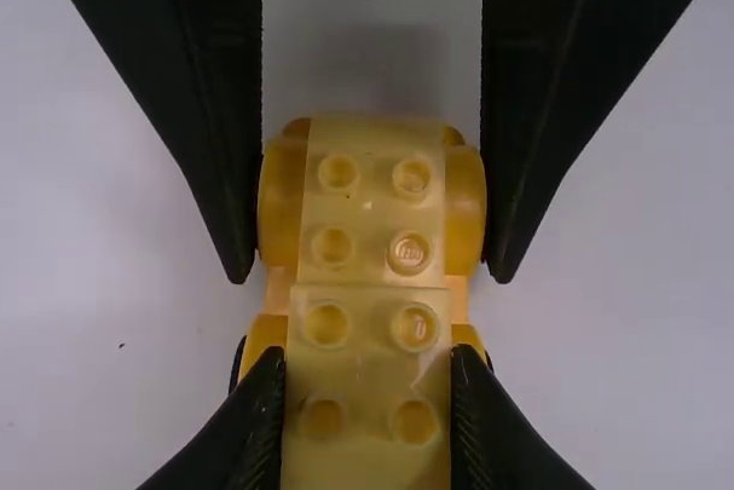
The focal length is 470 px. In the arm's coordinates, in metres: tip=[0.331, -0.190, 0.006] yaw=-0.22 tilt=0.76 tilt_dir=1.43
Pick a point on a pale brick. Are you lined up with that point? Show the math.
Pale brick: pixel (368, 393)
Going straight down, the gripper lands at: (359, 375)
Offset right in the picture ≈ 0.002 m
Offset up in the picture ≈ -0.004 m
Picture right, in the arm's axes = (cos(yaw), sin(yaw)) = (cos(-0.22), sin(-0.22)) = (0.976, -0.218)
Picture up, in the arm's axes = (-sin(yaw), cos(yaw)) = (0.218, 0.976)
Move = offset right × picture right + offset up × picture up = 0.002 × (0.976, -0.218) + (-0.004) × (0.218, 0.976) = (0.001, -0.004) m
Target = tip + move = (0.331, -0.190) + (0.001, -0.004) = (0.332, -0.194) m
Distance to move = √(0.001² + (-0.004)²) = 0.004 m
Lined up (within 0.02 m)? 0.004 < 0.02, so yes
